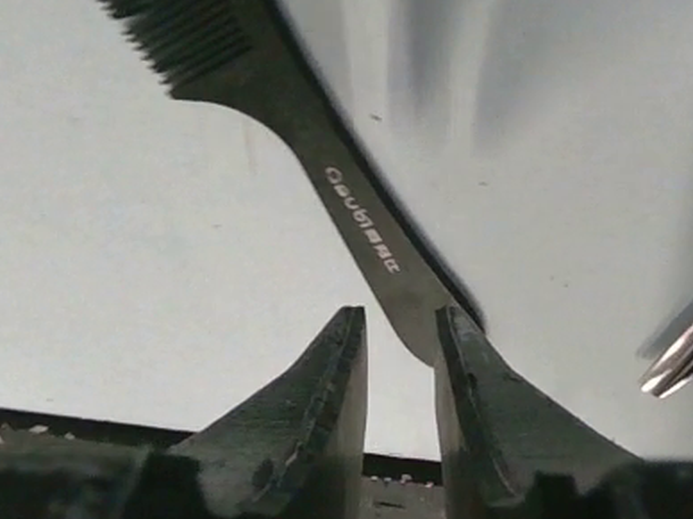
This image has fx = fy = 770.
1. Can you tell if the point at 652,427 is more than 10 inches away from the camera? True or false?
false
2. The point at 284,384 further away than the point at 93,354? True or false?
false
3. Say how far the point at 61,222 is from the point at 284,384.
Looks like 4.6 inches.
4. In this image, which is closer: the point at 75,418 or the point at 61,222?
The point at 61,222 is nearer.
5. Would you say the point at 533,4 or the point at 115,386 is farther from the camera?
The point at 115,386.
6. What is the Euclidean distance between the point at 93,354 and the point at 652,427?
roughly 6.1 inches
